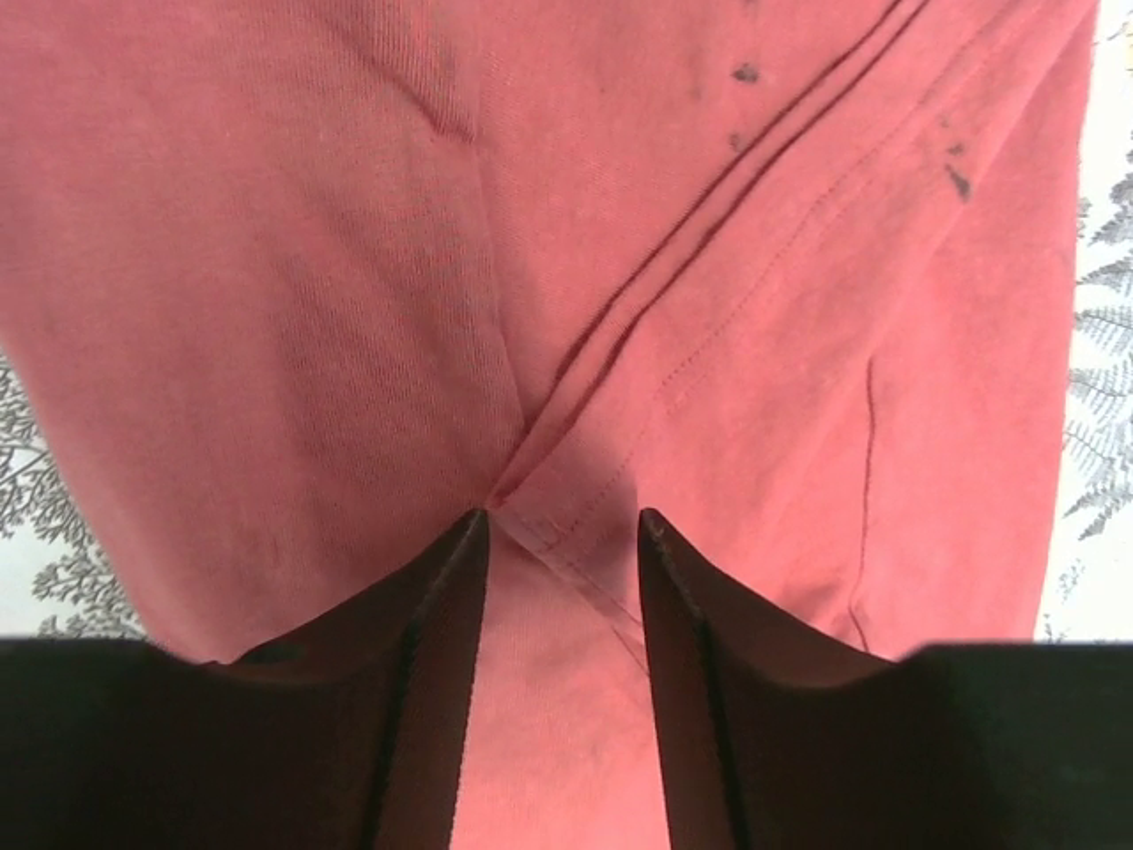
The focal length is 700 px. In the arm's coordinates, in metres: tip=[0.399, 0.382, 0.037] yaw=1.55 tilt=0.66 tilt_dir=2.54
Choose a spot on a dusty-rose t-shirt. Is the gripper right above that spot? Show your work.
Dusty-rose t-shirt: at (360, 273)
Where the gripper would land: (558, 520)
Gap right in the picture ≈ -0.036 m
Gap up in the picture ≈ 0.053 m
Picture right, in the arm's axes = (cos(yaw), sin(yaw)) = (cos(1.55), sin(1.55)) = (0.021, 1.000)
Picture up, in the arm's axes = (-sin(yaw), cos(yaw)) = (-1.000, 0.021)
Move = gap right · picture right + gap up · picture up = -0.036 · (0.021, 1.000) + 0.053 · (-1.000, 0.021) = (-0.054, -0.035) m
Goal = tip + move = (0.399, 0.382) + (-0.054, -0.035) = (0.345, 0.347) m
Distance to move = √((-0.054)² + (-0.035)²) = 0.064 m
Lined up (within 0.02 m)? 0.064 ≥ 0.02, so no
